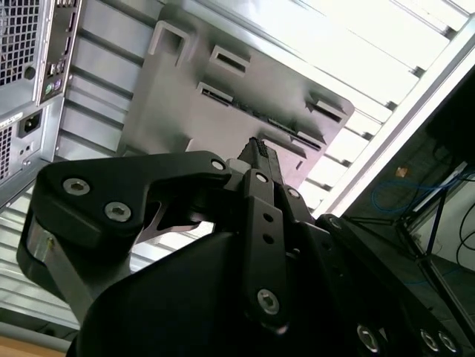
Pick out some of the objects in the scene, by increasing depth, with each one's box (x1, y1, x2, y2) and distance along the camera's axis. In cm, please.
metal computer case: [0, 0, 81, 208], 22.6 cm
black metal stand: [343, 188, 475, 347], 109.3 cm

